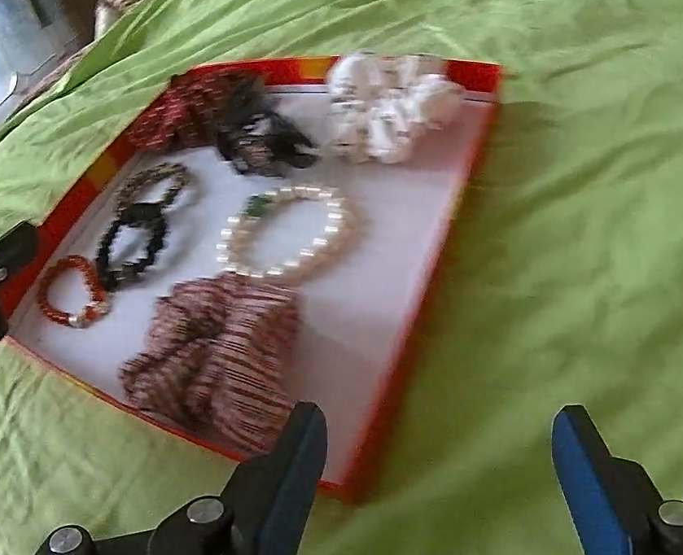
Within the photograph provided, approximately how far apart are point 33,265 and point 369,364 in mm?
246

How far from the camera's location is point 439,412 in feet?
0.611

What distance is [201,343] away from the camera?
201mm

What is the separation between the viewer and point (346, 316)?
225 millimetres

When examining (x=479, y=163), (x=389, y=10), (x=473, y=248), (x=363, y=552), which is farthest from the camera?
(x=389, y=10)

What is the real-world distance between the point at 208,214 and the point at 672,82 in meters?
0.320

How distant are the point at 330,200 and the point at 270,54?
0.237 metres

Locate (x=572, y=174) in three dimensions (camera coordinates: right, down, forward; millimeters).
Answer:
(119, -55, 238)

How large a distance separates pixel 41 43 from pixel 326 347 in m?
1.117

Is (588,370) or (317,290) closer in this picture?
(588,370)

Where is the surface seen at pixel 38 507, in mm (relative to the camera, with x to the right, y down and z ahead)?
(-158, 110, 198)

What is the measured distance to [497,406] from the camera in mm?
180

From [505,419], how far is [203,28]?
1.720 ft

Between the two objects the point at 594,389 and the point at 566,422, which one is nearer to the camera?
the point at 566,422

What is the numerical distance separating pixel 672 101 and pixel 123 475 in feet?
1.248

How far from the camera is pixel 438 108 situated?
256 millimetres

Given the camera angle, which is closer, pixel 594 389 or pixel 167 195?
pixel 594 389

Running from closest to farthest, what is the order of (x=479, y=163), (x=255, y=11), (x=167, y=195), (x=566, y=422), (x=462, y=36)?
(x=566, y=422), (x=479, y=163), (x=167, y=195), (x=462, y=36), (x=255, y=11)

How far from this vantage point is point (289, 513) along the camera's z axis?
8.6cm

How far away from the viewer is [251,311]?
19.4 cm

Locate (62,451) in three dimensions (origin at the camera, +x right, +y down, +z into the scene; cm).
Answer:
(-14.8, 8.6, 21.9)

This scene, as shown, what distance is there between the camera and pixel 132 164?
356 millimetres

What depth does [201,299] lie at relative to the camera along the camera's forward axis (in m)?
0.213
